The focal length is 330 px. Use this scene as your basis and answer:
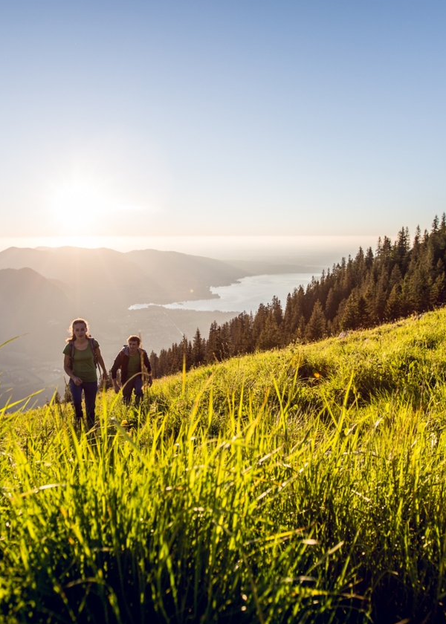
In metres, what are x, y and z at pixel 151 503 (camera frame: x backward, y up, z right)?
(-1.41, -0.83, -0.31)

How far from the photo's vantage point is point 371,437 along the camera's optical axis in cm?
220

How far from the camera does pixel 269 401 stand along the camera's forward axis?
5731mm

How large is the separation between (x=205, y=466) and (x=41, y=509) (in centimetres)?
76

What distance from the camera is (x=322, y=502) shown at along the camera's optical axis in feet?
6.05

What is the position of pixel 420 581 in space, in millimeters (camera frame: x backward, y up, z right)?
(-1555, -1292, 943)

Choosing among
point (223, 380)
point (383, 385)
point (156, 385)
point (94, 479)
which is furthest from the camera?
point (156, 385)

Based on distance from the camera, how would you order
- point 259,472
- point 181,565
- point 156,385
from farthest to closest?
point 156,385 → point 259,472 → point 181,565

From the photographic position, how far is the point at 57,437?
7.34 feet

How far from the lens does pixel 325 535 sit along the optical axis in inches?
67.7

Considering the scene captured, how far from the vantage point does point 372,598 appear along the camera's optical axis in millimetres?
1540

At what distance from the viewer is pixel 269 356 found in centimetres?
958

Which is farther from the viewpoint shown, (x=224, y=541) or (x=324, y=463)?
(x=324, y=463)

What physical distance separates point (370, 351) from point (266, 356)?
3.06 meters

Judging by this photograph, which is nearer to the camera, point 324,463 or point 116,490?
point 116,490

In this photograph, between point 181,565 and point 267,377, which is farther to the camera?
point 267,377

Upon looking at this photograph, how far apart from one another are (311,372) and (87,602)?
667cm

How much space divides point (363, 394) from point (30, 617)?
544 cm

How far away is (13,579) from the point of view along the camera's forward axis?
110 centimetres

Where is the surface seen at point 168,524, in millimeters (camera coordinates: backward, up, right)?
(-1356, -884, -227)

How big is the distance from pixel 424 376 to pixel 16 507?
17.6ft

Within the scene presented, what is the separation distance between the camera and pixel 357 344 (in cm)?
962

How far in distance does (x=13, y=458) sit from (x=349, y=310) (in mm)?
70656
